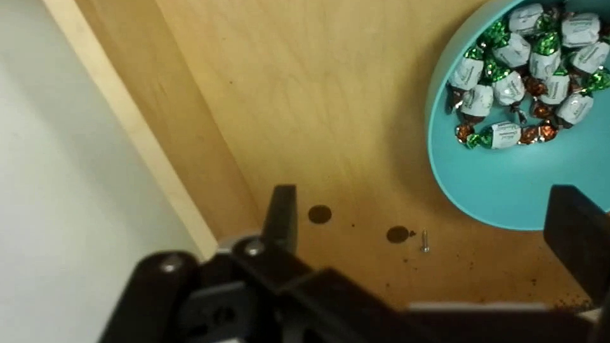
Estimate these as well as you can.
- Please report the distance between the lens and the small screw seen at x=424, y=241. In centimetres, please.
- 41.0cm.
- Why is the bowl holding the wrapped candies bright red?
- It isn't red; it's teal.
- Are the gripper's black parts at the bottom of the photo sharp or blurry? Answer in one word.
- Blurry
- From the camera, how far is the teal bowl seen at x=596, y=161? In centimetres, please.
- 33.0cm.
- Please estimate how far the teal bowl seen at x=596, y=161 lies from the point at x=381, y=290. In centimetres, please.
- 21.7cm.
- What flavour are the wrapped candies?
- The photo can't show that.
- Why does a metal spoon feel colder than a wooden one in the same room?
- Metal conducts heat away from your hand faster than wood does.
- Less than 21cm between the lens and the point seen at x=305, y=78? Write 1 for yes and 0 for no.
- 0
